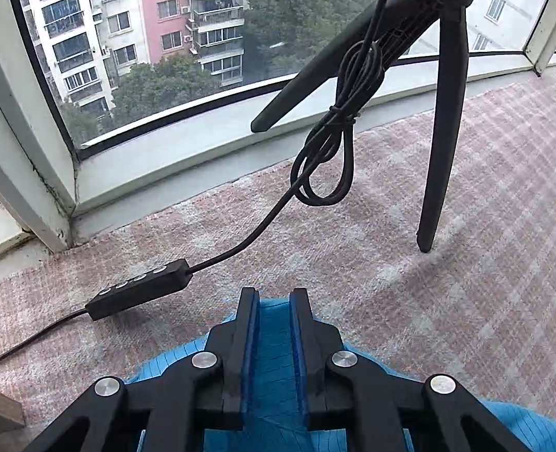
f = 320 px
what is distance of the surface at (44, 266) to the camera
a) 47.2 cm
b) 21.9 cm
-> b
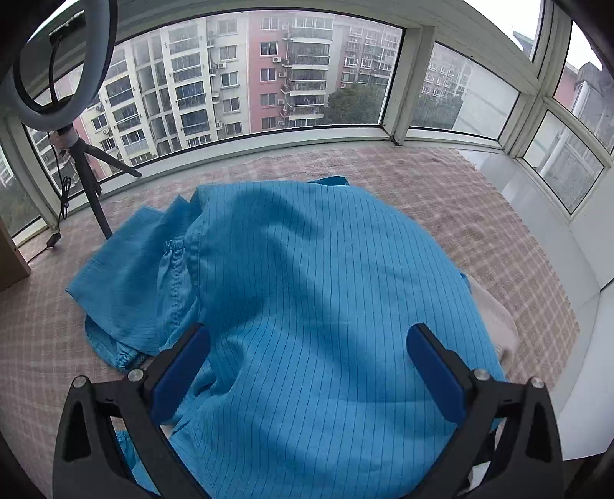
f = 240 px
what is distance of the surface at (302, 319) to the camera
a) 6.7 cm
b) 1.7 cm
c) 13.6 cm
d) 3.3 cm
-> c
